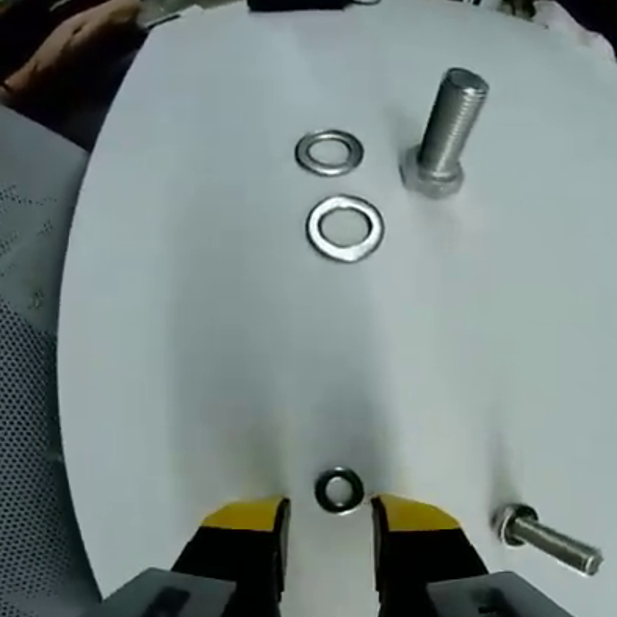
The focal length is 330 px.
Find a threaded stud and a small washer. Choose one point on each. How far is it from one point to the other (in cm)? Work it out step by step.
Threaded stud: pixel (447, 122), depth ~ 10.5 cm
Small washer: pixel (339, 490), depth ~ 12.7 cm
Difference across the image ~ 15.9 cm
Depth difference = 12.7 - 10.5 = 2.2 cm
Total distance = sqrt(difference across the image**2 + depth difference**2) = sqrt(15.9**2 + 2.2**2) = 16.1 cm
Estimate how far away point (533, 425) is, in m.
0.128
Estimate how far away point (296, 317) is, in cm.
14.0
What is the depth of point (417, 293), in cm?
14.1
